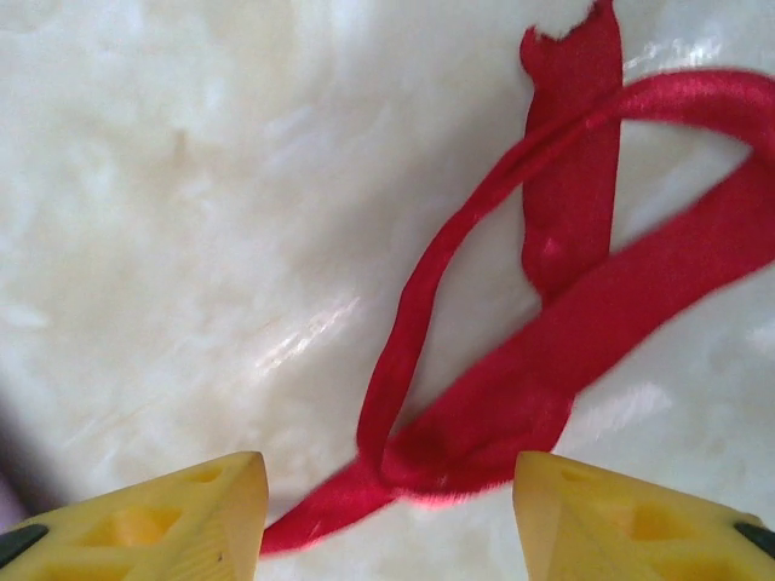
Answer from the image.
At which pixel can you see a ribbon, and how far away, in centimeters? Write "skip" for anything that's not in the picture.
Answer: 533,375, 11.8 cm
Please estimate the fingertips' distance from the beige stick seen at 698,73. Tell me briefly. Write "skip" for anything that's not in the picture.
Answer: skip
